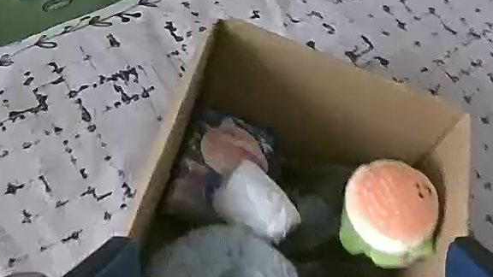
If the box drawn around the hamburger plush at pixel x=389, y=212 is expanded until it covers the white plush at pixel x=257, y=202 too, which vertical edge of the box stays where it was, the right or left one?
right
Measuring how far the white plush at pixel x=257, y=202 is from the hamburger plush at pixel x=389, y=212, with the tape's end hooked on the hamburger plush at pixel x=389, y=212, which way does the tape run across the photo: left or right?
left
